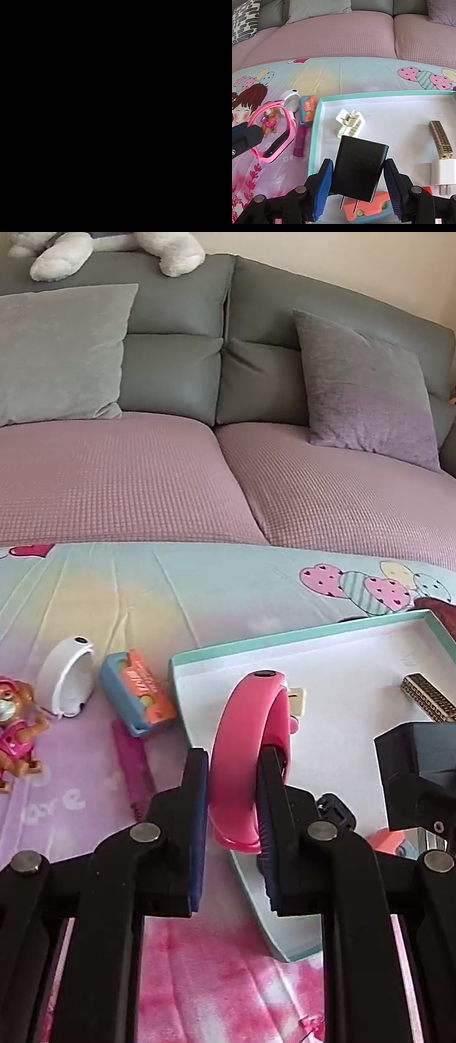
Question: Quick one: depth of pixel (x=377, y=68)?
1. 76.0cm 2. 16.5cm 3. 7.7cm 4. 35.4cm
Answer: 4

Question: Which of pixel (x=445, y=148) and the white tray at (x=401, y=109) is the camera farther from?
1. the white tray at (x=401, y=109) 2. pixel (x=445, y=148)
Answer: 1

Question: Quick one: pixel (x=330, y=176) nearer the lens than pixel (x=419, y=19)?
1. Yes 2. No
Answer: 1

Question: I'd like the distance from the camera to pixel (x=289, y=187).
1. 22.5cm 2. 12.8cm 3. 7.3cm 4. 39.4cm
Answer: 1

